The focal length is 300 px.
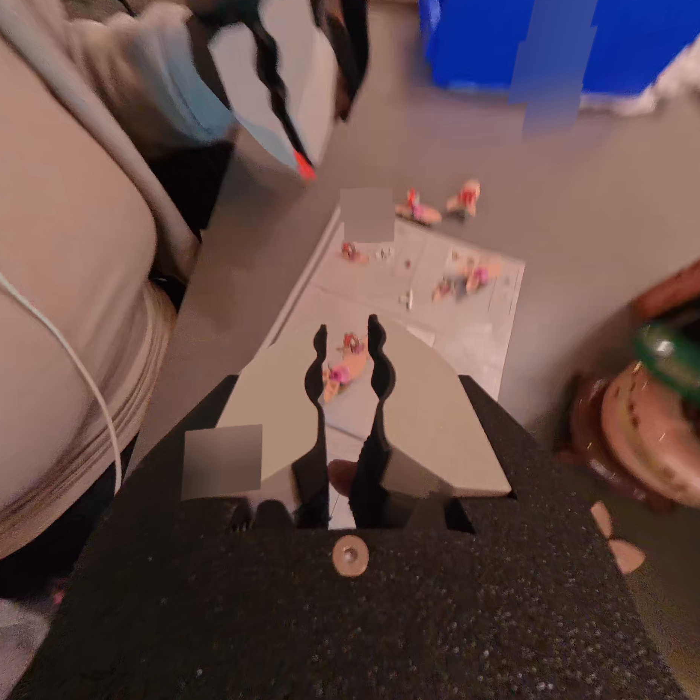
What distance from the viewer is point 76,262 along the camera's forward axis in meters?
0.168

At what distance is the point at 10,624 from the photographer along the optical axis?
0.564 feet

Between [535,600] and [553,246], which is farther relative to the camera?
[553,246]

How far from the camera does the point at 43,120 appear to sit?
6.55 inches

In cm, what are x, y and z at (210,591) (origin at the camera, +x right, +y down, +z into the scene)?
(-2.1, 3.6, 4.6)

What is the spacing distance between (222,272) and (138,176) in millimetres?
89

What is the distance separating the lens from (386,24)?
1.407ft

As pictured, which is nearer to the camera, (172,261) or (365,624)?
(365,624)

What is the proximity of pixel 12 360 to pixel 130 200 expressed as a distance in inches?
4.95

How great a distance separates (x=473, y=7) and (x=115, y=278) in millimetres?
420

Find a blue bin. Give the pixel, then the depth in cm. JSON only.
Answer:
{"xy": [480, 36], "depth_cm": 32.3}

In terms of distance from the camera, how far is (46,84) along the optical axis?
178 millimetres

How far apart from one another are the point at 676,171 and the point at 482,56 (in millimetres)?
253

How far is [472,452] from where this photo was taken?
7.1cm

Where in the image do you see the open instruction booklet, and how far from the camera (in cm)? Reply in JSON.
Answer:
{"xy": [460, 337], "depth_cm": 24.1}

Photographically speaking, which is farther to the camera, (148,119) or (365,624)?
(148,119)

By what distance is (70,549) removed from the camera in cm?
23.2

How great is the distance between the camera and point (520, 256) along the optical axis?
10.86 inches

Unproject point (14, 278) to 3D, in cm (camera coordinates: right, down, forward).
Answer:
(-15.6, -3.3, 14.2)
